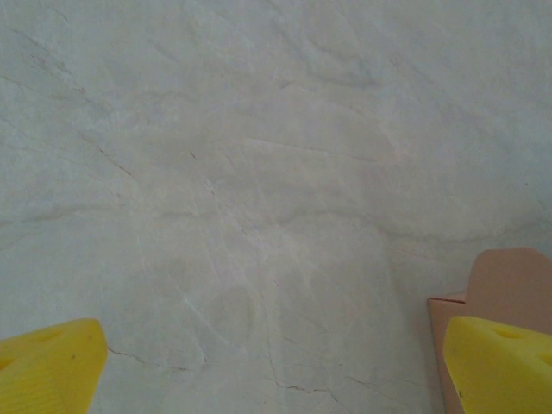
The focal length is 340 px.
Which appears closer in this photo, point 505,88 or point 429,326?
point 429,326

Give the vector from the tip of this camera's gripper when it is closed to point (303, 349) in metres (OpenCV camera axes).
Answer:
(0.020, 0.056, 0.124)

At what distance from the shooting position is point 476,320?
0.278 feet

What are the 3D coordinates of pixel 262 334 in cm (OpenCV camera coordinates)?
(-0.5, 7.9, 21.2)

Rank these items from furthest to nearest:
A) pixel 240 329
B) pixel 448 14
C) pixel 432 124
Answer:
pixel 448 14 → pixel 432 124 → pixel 240 329

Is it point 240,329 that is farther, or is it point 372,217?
point 372,217

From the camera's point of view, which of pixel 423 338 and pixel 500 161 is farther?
pixel 500 161

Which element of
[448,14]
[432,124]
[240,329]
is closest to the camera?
[240,329]

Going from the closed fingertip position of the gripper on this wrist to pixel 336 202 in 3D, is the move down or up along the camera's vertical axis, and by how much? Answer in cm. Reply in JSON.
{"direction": "up", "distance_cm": 3.9}

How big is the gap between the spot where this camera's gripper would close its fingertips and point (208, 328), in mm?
122

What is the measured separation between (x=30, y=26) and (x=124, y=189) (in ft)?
0.380

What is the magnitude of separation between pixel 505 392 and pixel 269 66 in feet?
0.770

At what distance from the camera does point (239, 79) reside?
0.240m

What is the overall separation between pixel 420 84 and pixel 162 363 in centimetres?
29.0

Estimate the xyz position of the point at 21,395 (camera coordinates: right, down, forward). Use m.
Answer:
(-0.048, 0.036, 0.064)

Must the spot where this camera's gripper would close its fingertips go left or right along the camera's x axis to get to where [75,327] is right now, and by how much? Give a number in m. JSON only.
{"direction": "left", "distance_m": 0.049}

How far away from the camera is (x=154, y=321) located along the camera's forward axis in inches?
7.66

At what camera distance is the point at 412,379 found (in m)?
0.237

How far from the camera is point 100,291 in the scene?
189 mm

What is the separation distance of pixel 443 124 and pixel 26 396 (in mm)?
318

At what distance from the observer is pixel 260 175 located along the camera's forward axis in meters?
0.231

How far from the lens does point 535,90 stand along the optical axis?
33.4cm

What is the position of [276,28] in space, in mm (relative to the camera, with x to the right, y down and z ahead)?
(4, -137, 258)

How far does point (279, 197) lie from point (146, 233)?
8.9 centimetres

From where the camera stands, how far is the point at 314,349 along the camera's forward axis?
21.9 cm

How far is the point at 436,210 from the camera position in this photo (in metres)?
0.271

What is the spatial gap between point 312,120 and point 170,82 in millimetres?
103
